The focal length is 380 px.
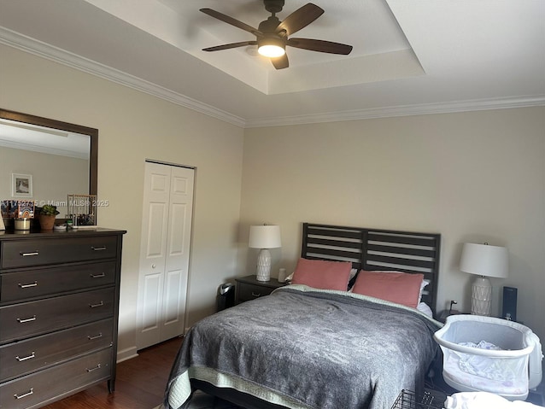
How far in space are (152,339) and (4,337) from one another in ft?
5.81

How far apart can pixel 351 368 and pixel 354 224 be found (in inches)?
86.0

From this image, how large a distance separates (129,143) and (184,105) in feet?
2.60

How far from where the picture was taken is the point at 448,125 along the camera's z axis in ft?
12.1

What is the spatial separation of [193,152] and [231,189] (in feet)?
2.62

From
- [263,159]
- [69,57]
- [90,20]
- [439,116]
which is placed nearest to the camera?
[90,20]

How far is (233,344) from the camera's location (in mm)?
2458

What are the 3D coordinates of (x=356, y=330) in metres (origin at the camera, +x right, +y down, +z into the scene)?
(0.57, 0.86, 2.62)

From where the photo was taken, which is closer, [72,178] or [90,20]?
[90,20]

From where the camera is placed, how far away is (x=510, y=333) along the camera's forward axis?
2759mm

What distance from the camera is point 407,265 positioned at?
3.75 m

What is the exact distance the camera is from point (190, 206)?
167 inches

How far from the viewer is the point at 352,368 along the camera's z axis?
210cm

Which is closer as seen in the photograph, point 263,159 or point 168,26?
point 168,26

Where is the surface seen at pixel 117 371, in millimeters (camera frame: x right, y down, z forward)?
(-1337, 1443, 3312)

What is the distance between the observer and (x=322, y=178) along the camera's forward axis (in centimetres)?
435

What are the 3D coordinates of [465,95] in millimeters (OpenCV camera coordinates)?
(1699, -961, 3372)

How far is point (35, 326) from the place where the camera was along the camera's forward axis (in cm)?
241

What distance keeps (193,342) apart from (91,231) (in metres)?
1.06

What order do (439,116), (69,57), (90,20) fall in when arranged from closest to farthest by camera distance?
(90,20) → (69,57) → (439,116)

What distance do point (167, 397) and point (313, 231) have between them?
2324mm

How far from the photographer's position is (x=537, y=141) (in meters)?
3.32

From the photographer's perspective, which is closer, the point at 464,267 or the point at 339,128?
the point at 464,267
